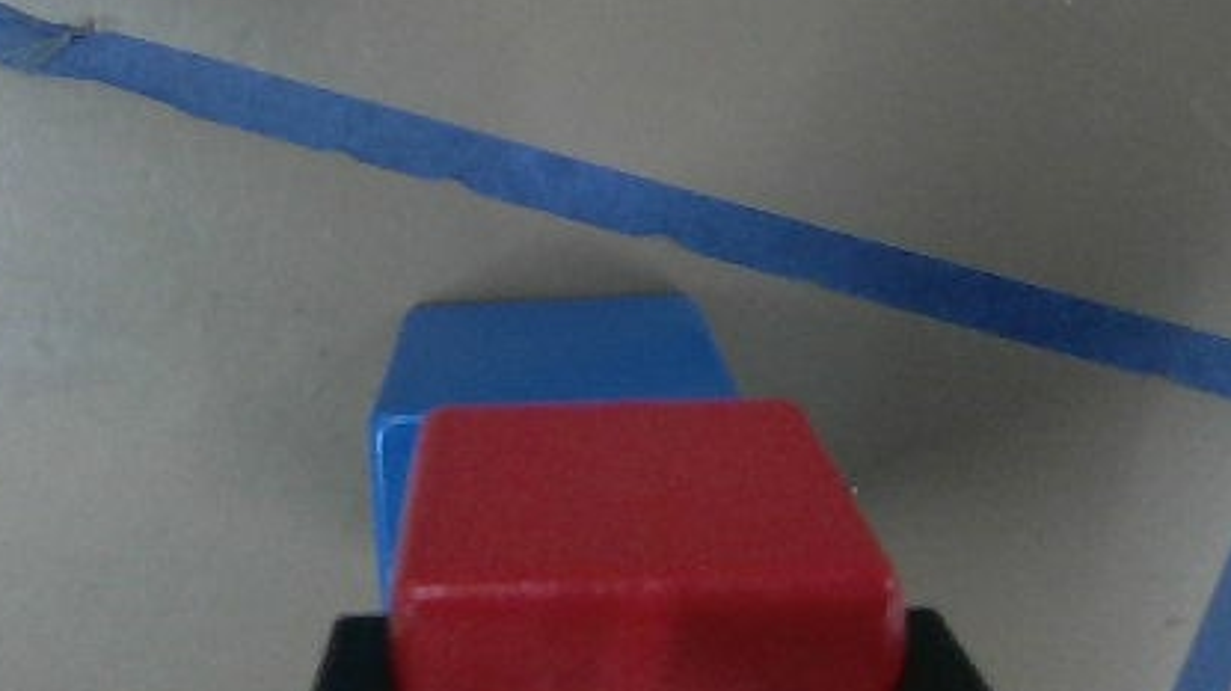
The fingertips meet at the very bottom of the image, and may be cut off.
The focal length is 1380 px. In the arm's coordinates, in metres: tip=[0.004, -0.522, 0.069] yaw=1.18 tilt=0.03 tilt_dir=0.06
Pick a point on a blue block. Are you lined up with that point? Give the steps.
Blue block: at (535, 351)
Spot straight below the gripper: (632, 686)
Gap right in the image: about -0.011 m
Gap up in the image: about 0.028 m
Image right, in the arm's axes = (cos(yaw), sin(yaw)) = (cos(1.18), sin(1.18)) = (0.381, 0.925)
Image up, in the arm's axes = (-sin(yaw), cos(yaw)) = (-0.925, 0.381)
Move = gap right * image right + gap up * image up = -0.011 * (0.381, 0.925) + 0.028 * (-0.925, 0.381) = (-0.030, 0.000) m
Target = tip + move = (0.004, -0.522) + (-0.030, 0.000) = (-0.026, -0.522) m
Length of the move = sqrt((-0.030)^2 + 0.000^2) = 0.030 m
Lined up (within 0.02 m)? 0.030 >= 0.02, so no
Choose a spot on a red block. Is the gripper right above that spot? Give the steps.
Red block: at (648, 597)
Spot straight below the gripper: (632, 686)
Gap right in the image: about -0.001 m
Gap up in the image: about 0.020 m
Image right, in the arm's axes = (cos(yaw), sin(yaw)) = (cos(1.18), sin(1.18)) = (0.381, 0.925)
Image up, in the arm's axes = (-sin(yaw), cos(yaw)) = (-0.925, 0.381)
Move = gap right * image right + gap up * image up = -0.001 * (0.381, 0.925) + 0.020 * (-0.925, 0.381) = (-0.019, 0.007) m
Target = tip + move = (0.004, -0.522) + (-0.019, 0.007) = (-0.015, -0.515) m
Length of the move = sqrt((-0.019)^2 + 0.007^2) = 0.02025 m
Lined up (within 0.02 m)? 0.02025 >= 0.02, so no
